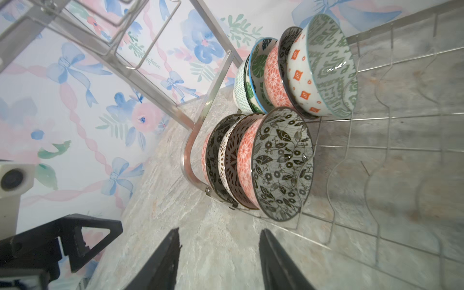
(1) which direction does the rack at (102, 49) need to be dragged to reach the floral bowl at (321, 68), right or left?
(A) right
(B) left
Solution: A
(2) Down or up in the image: which way moves the gripper away from the rack at (102, 49)?
(A) down
(B) up
Solution: A
